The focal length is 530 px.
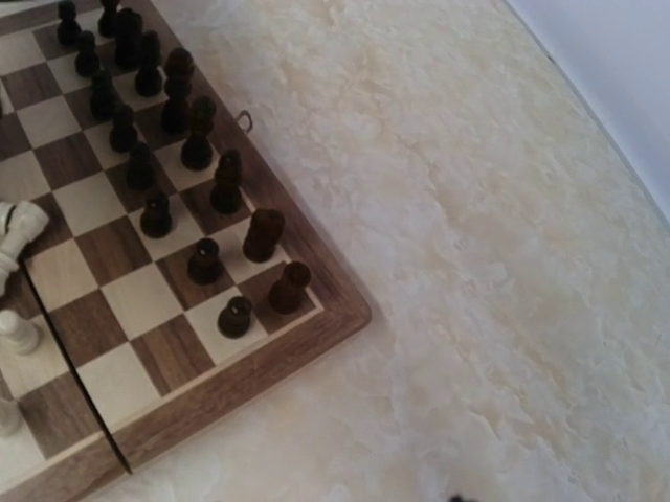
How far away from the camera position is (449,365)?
12.15 inches

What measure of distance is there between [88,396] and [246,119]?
20.4cm

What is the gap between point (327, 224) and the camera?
12.92 inches

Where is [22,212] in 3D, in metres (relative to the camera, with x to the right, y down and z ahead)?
(-0.146, -0.018, 0.232)

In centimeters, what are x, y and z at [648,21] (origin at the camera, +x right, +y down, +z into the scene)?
(28.5, -20.6, 41.4)

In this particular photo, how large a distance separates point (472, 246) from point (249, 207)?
0.155 metres

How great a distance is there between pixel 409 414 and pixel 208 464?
0.112 m

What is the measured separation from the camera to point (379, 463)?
27.1 centimetres

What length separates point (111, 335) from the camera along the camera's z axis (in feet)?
0.776

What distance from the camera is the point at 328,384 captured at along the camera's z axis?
0.283m

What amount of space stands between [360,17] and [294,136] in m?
0.155

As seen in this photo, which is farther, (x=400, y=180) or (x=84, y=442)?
(x=400, y=180)

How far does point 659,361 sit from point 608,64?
285mm

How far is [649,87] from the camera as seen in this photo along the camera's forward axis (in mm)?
435

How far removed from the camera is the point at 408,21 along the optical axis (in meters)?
0.449

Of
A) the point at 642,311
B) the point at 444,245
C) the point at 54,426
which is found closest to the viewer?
the point at 54,426

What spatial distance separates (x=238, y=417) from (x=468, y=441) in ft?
0.430

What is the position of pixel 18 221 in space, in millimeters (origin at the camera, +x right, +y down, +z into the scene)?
(-147, -14, 231)

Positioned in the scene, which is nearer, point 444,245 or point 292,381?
point 292,381

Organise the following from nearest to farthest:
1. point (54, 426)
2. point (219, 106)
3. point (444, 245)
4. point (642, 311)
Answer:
point (54, 426), point (219, 106), point (444, 245), point (642, 311)

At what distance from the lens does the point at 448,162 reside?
0.382 metres

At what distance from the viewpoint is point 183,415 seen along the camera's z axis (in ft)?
0.755

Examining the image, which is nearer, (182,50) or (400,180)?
(182,50)
